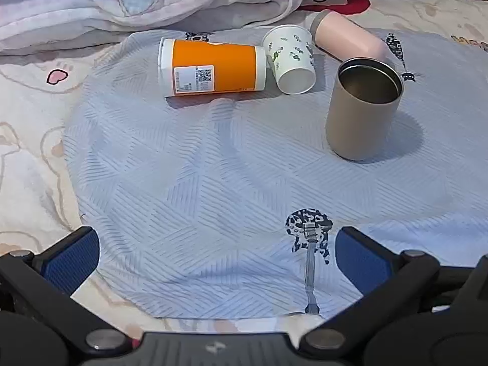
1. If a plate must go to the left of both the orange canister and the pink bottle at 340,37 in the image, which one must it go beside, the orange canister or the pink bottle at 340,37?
the orange canister
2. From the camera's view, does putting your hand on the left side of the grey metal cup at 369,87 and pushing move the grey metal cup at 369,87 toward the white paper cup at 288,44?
no
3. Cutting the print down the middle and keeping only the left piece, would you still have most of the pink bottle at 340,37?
no
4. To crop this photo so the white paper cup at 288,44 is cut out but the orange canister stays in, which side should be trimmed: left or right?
right
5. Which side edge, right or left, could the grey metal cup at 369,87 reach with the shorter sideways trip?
right
